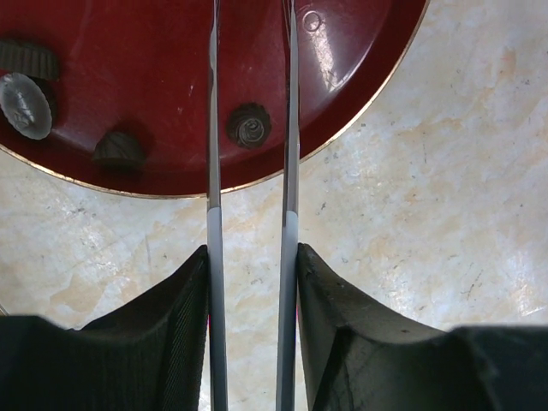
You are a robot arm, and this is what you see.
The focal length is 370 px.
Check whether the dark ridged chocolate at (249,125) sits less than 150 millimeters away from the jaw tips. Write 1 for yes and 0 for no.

1

